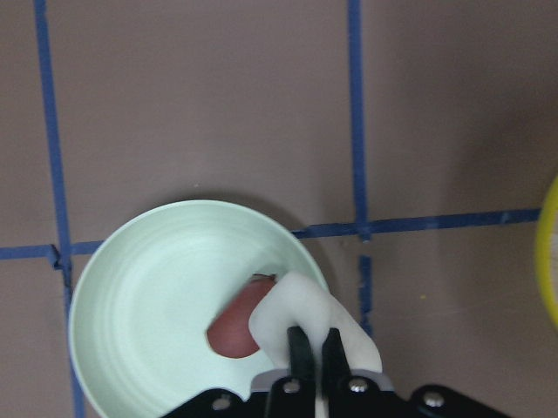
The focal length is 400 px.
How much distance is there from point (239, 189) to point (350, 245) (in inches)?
3.84

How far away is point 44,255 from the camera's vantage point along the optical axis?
33.3cm

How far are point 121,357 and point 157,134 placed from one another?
0.587 ft

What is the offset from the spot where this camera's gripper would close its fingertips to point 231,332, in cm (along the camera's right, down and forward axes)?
(-4.7, 2.7, 11.9)

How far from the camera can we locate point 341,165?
12.24 inches

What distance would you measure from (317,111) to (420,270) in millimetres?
146

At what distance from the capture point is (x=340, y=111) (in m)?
0.307

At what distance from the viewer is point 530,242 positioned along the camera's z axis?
0.306m

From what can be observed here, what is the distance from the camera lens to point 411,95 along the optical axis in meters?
0.302

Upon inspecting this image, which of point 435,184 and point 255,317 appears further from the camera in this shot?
point 435,184

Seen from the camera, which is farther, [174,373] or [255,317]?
[174,373]

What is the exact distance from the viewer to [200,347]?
0.325m

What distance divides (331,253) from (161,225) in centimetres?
13.3

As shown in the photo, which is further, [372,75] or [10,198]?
[10,198]

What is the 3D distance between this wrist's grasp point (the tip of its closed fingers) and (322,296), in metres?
0.025

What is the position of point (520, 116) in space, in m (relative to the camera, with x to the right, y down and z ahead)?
(0.177, -0.070, 0.298)

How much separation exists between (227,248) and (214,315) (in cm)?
5.6

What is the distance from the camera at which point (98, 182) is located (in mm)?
325

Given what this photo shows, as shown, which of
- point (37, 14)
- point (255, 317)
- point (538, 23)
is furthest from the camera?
point (37, 14)

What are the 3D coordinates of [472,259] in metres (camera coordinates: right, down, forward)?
(0.147, 0.037, 0.310)

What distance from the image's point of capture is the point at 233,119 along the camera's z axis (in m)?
0.313

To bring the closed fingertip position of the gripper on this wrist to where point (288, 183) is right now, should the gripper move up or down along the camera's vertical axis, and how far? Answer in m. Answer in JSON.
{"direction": "up", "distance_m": 0.079}

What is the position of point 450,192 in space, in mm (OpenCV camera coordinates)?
(128, -13, 307)

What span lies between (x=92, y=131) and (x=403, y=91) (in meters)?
0.243

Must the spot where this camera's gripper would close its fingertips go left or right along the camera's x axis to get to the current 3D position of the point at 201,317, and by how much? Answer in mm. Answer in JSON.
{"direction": "left", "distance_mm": 76}

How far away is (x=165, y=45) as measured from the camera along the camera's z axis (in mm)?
312

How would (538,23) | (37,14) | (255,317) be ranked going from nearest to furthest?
(255,317), (538,23), (37,14)
